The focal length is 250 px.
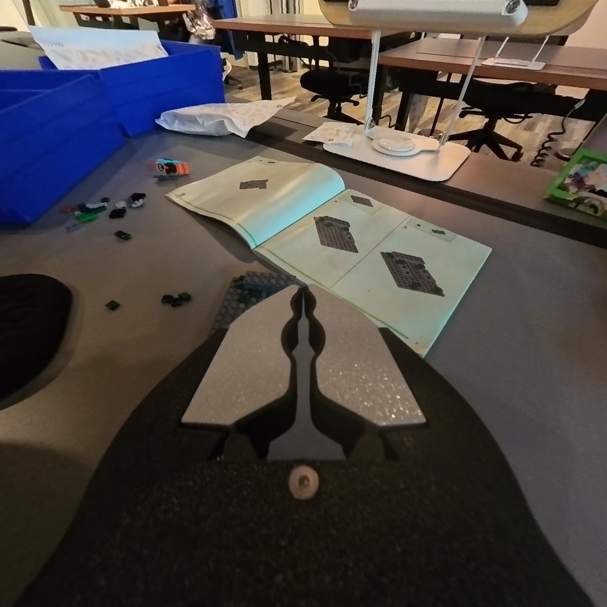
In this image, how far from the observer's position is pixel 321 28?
1.366m

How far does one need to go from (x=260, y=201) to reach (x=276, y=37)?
7.359ft

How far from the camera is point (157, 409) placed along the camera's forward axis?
67 mm

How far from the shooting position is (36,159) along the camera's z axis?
0.318 meters

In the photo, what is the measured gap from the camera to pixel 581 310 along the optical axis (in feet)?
0.753

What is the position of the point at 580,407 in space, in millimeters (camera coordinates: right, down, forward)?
(192, 72, 176)

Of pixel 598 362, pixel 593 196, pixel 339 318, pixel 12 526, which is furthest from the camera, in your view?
pixel 593 196

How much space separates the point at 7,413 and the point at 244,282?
0.189 metres

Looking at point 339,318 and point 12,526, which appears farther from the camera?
point 12,526

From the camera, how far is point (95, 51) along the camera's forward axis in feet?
1.758

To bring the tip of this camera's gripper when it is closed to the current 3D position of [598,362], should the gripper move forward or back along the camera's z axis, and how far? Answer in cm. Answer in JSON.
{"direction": "forward", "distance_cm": 5.3}

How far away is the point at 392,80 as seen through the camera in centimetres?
157.3

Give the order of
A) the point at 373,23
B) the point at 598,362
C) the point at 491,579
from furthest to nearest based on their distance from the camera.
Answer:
the point at 373,23, the point at 598,362, the point at 491,579

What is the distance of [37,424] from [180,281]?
145mm

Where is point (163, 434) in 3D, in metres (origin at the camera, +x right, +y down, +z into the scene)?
(-0.034, 0.032, 0.062)

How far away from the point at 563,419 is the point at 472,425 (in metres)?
0.178

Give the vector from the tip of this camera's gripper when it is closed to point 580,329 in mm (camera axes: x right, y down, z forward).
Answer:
(236, 30, 73)

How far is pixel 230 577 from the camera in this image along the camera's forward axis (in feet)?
0.127

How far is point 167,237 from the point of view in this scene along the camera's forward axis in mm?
303

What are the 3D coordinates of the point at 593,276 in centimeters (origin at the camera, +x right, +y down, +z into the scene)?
(29.1, -2.7, 25.6)

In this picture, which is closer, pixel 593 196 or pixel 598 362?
pixel 598 362

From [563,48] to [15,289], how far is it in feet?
7.805

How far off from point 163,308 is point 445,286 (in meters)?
0.267

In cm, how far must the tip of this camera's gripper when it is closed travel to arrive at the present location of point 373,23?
43.7

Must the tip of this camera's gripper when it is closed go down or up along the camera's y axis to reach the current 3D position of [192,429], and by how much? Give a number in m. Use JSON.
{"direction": "down", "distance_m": 0.040}

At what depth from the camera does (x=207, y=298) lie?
0.793ft

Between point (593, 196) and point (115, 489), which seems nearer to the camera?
point (115, 489)
